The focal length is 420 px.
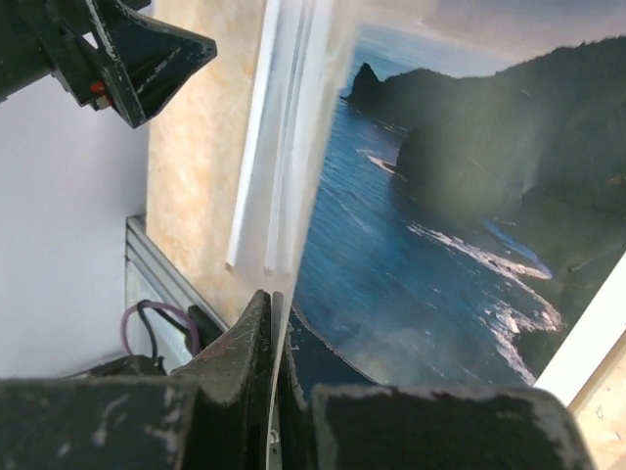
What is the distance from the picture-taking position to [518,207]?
22.3 cm

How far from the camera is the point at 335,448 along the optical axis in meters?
0.030

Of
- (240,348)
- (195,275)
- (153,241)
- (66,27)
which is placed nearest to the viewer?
(240,348)

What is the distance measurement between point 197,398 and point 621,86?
0.219 meters

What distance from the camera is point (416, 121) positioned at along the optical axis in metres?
0.256

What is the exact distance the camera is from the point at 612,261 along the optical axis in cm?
20.0

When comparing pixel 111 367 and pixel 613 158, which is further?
pixel 111 367

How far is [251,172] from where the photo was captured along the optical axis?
38.5 centimetres

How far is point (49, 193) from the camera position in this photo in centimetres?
53.8

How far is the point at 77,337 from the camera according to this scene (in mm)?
670

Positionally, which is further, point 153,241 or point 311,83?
point 153,241

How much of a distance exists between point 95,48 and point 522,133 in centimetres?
23.5

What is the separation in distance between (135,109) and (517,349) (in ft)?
0.864

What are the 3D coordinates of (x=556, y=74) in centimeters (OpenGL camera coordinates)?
(11.2, 7.4, -20.1)

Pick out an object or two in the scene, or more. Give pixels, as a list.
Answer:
- thin clear sheet (301,147)

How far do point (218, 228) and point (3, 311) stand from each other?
1.236ft

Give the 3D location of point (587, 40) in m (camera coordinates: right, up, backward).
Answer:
(0.119, 0.085, -0.191)

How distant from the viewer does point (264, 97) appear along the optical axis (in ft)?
1.154
